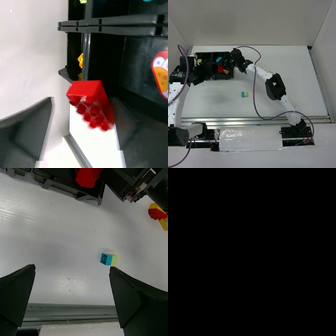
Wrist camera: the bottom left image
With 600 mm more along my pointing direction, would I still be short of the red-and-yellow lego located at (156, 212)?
no
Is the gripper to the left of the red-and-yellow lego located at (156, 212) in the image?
yes
